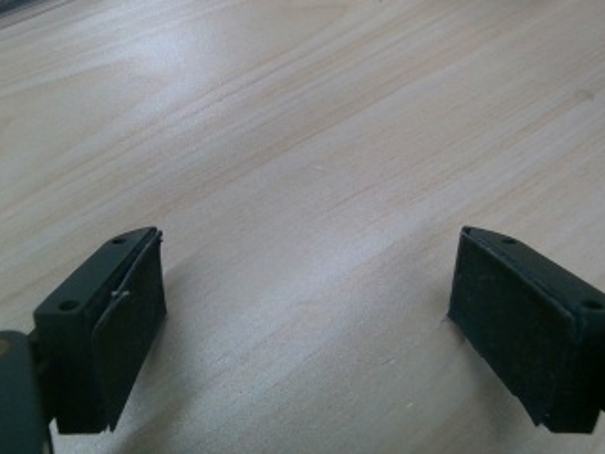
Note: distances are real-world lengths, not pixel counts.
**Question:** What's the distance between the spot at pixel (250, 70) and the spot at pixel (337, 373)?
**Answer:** 10.7 centimeters

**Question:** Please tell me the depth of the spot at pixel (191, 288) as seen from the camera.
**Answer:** 10.6 centimeters

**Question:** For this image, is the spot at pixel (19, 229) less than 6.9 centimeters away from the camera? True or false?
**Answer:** false

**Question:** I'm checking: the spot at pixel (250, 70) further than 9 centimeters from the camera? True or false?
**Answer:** true

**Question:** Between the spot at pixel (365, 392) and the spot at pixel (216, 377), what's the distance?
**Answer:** 3.5 centimeters

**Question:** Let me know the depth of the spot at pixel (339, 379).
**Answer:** 9.9 centimeters

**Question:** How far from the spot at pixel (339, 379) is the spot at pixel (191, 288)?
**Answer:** 4.4 centimeters

